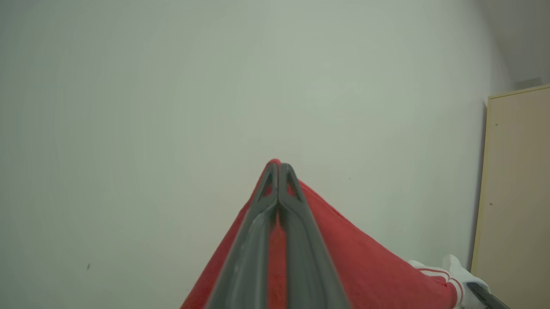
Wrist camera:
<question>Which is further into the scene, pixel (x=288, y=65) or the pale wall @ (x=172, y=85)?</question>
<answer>pixel (x=288, y=65)</answer>
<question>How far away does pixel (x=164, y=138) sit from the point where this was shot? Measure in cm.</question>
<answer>approximately 38.5 cm</answer>
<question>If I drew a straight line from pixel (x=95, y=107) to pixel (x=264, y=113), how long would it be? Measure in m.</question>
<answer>approximately 0.305 m</answer>
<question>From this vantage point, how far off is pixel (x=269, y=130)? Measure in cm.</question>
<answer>approximately 47.4 cm</answer>
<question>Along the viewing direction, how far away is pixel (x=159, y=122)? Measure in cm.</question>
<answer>approximately 38.0 cm</answer>
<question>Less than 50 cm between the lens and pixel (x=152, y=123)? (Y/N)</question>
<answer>Y</answer>
